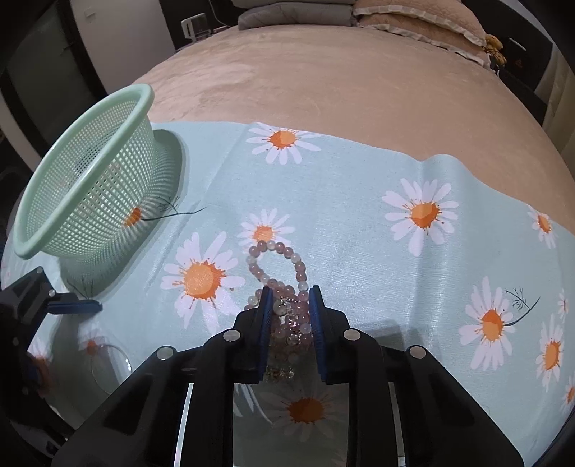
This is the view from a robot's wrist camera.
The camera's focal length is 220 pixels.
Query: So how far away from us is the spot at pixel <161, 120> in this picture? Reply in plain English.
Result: 235 millimetres, roughly.
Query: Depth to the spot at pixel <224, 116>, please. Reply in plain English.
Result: About 214 millimetres from the camera.
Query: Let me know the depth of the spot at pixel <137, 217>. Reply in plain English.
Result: 165 millimetres, roughly.
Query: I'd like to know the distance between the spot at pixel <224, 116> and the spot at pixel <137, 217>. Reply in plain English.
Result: Roughly 144 millimetres in a straight line.
